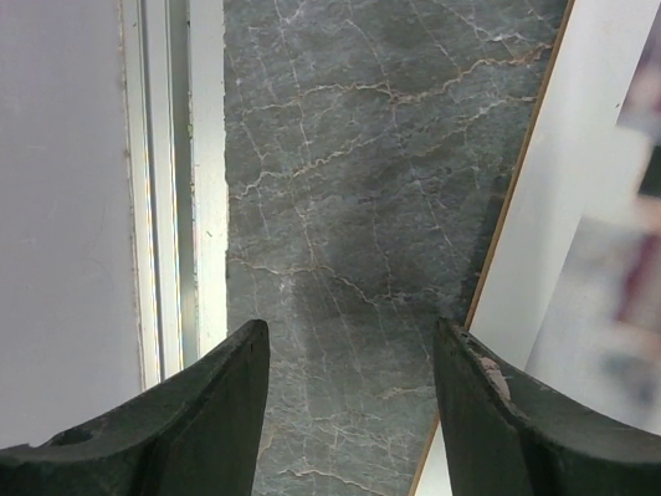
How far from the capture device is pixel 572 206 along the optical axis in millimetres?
127

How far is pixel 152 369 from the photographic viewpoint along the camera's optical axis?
0.865 ft

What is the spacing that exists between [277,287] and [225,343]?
4.7 cm

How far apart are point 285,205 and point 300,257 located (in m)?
0.02

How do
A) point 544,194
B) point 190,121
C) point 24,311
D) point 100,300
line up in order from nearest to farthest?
point 544,194
point 190,121
point 24,311
point 100,300

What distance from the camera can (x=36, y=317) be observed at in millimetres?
216

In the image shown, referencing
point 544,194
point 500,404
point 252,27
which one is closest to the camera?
point 500,404

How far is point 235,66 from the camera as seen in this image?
0.16 metres

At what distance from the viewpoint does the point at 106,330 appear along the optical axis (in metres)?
0.25

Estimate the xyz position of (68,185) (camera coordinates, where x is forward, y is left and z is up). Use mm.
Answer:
(222, 105, 25)

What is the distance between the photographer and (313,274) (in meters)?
0.16

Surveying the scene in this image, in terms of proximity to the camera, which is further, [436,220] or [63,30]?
[63,30]

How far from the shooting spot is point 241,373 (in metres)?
0.11

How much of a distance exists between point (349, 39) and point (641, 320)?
102mm

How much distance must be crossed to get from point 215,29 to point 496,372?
128 millimetres

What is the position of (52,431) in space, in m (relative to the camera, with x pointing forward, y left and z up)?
(0.229, 0.117, -0.078)

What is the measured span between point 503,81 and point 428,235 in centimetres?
4.3

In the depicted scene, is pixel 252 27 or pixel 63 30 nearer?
pixel 252 27

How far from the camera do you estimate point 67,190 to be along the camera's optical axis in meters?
0.22

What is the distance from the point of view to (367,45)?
14.1cm

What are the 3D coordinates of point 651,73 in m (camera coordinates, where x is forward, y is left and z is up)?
(0.115, -0.070, 0.038)

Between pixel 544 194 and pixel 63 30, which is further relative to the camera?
pixel 63 30

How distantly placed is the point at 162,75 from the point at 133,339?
13.4 centimetres
